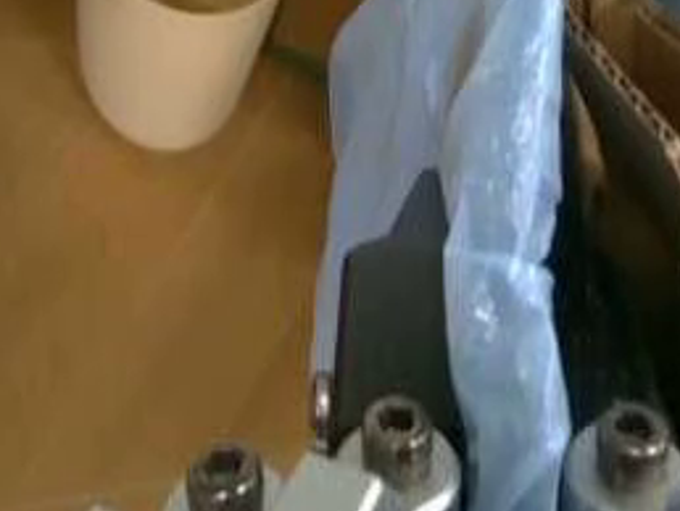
The range from the camera to point column 22, row 90 is 97.1 cm.
The camera's distance to point column 106, row 256 comes out to 94.7 cm.
Along the camera's viewing axis, point column 138, row 133 is 97.4 cm out.
From the viewpoint of this photo, point column 175, row 230 is 98.0 cm away.
Point column 72, row 133 lies at roughly 97.6 cm from the camera.
The z-distance from the camera to point column 172, row 246 is 97.4 cm.
